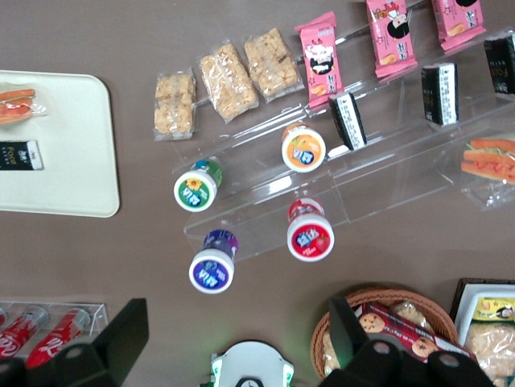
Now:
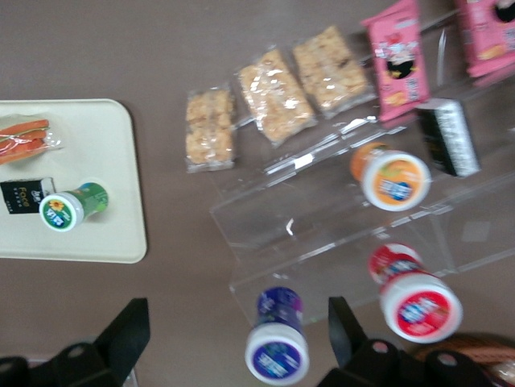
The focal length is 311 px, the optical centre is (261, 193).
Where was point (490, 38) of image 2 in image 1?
[387, 49]
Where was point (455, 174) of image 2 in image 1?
[352, 148]
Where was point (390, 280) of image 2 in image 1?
[293, 218]
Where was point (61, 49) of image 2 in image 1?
[47, 28]
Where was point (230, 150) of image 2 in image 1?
[189, 123]
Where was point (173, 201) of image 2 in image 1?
[143, 166]
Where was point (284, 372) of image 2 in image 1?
[215, 281]
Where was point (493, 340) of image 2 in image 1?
[397, 287]
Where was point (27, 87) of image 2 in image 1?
[15, 59]
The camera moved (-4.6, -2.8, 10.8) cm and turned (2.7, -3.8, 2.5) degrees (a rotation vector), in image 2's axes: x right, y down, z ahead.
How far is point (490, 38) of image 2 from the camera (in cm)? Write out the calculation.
Same point in image 1: (387, 49)
Lens distortion: small
Corrected for the turn = (387, 49) rotated by (-2.7, 3.8, -2.5) degrees = (402, 57)
Shift in x = 402 - 490 = -88 px
Pixels from centre = 402 - 261 = 141 px
Depth = (focal length * move right - pixels from centre * move ahead) / shift = (311 * (-4.6) - 141 * 10.8) / (-88) = (-1430.6 - 1522.8) / (-88) = -2953.4 / (-88) = 33.6 cm
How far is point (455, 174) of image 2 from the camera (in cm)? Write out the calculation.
Same point in image 1: (352, 148)
Lens distortion: small
Corrected for the turn = (352, 148) rotated by (-2.7, 3.8, -2.5) degrees = (372, 158)
Shift in x = 372 - 455 = -83 px
Pixels from centre = 372 - 261 = 111 px
Depth = (focal length * move right - pixels from centre * move ahead) / shift = (311 * (-4.6) - 111 * 10.8) / (-83) = (-1430.6 - 1198.8) / (-83) = -2629.4 / (-83) = 31.7 cm
